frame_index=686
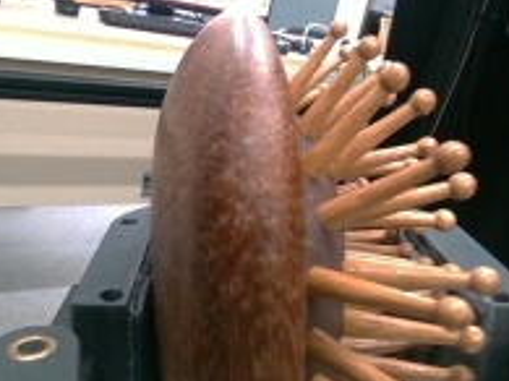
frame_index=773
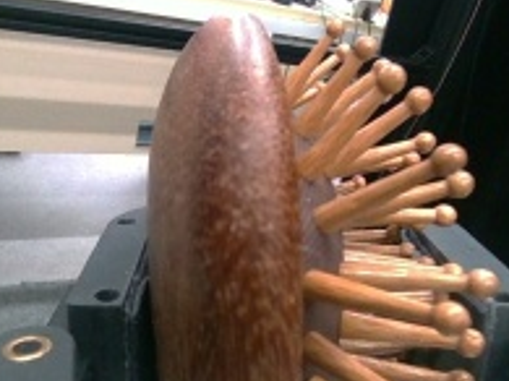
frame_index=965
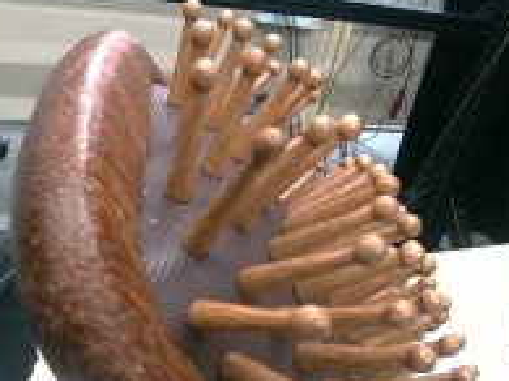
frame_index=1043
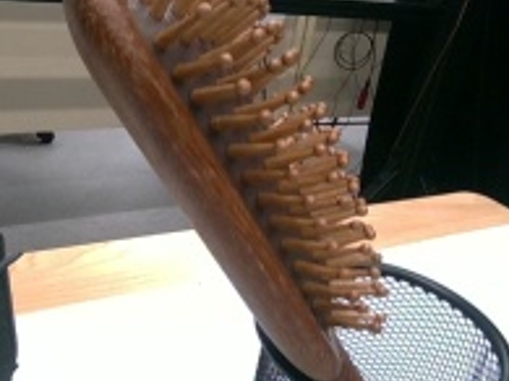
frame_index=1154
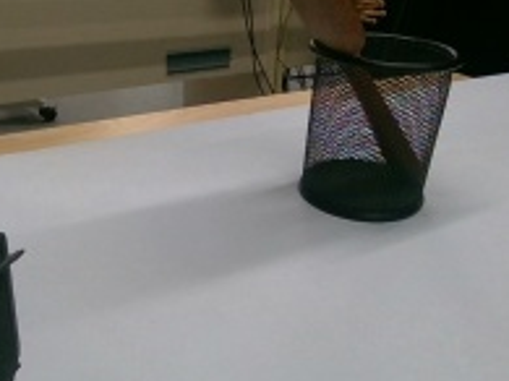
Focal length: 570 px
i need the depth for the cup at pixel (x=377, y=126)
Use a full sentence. The cup at pixel (x=377, y=126) is at a depth of 0.33 meters.
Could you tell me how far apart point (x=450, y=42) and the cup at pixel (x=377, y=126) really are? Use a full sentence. The straight-line distance between point (x=450, y=42) and the cup at pixel (x=377, y=126) is 1.44 meters.
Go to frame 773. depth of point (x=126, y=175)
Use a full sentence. From where the picture was taken, point (x=126, y=175) is about 2.02 meters away.
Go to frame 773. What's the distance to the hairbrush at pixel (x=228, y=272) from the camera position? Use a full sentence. The distance from the camera to the hairbrush at pixel (x=228, y=272) is 0.06 meters.
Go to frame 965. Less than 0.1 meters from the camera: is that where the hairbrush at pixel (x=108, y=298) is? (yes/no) yes
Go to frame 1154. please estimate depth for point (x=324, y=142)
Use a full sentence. The distance between the lens and point (x=324, y=142) is 0.35 meters.
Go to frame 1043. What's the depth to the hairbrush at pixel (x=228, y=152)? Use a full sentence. Measured from the camera, the hairbrush at pixel (x=228, y=152) is 0.12 meters away.
